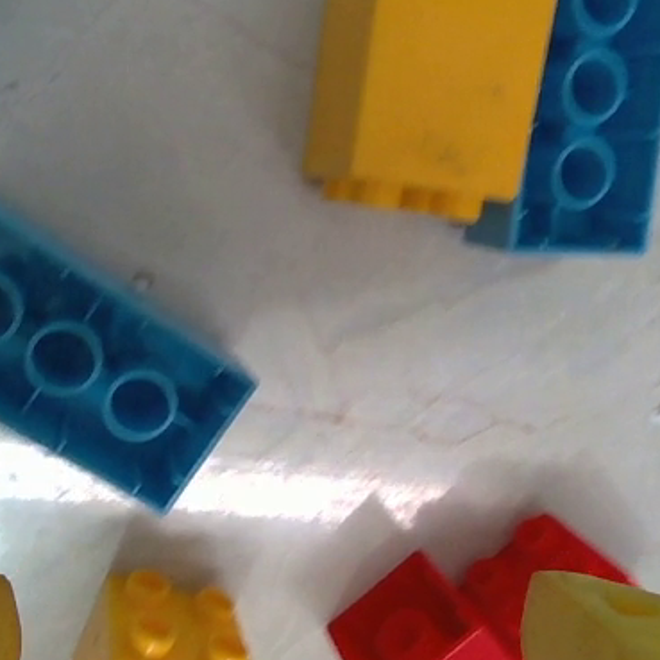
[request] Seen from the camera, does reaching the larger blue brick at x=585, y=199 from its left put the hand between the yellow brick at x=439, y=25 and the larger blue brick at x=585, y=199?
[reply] yes
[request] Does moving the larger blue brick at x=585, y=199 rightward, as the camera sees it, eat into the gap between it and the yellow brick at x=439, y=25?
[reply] no
